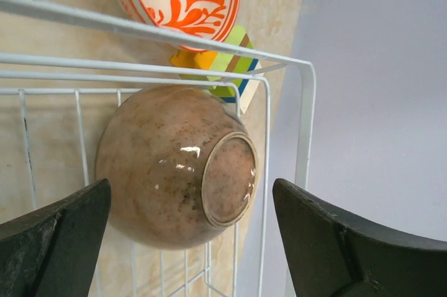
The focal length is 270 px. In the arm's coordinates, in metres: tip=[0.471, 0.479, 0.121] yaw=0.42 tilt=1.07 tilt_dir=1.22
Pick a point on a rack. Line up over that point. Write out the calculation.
Rack: at (305, 123)
Spot straight below the gripper: (188, 186)
Error right in the image ≈ 0.112 m
Error up in the image ≈ 0.030 m
Image right, in the arm's axes = (cos(yaw), sin(yaw)) = (cos(0.42), sin(0.42)) = (0.913, 0.408)
Image up, in the arm's axes = (-sin(yaw), cos(yaw)) = (-0.408, 0.913)
Move = error right × image right + error up × image up = 0.112 × (0.913, 0.408) + 0.030 × (-0.408, 0.913) = (0.090, 0.073) m
Target = tip + move = (0.471, 0.479) + (0.090, 0.073) = (0.561, 0.552) m
Distance to move = √(0.090² + 0.073²) = 0.116 m
Lined up before moving (within 0.02 m)? 0.116 ≥ 0.02, so no
